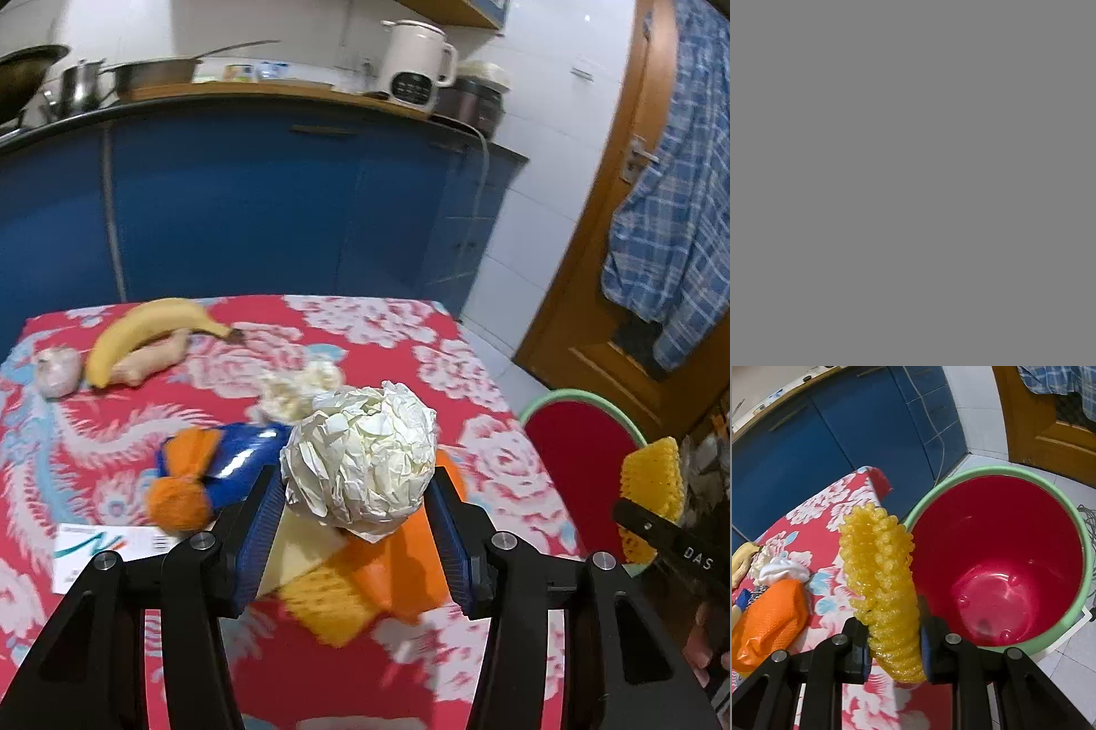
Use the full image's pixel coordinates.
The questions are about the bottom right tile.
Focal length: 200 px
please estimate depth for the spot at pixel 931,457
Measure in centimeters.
100.5 centimeters
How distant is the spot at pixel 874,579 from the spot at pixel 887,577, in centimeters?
0.6 centimeters
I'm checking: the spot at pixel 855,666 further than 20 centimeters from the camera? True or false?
false
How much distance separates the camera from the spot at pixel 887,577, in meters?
0.082 meters
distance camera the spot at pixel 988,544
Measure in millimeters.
382 millimeters
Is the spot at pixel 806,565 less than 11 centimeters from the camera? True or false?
false
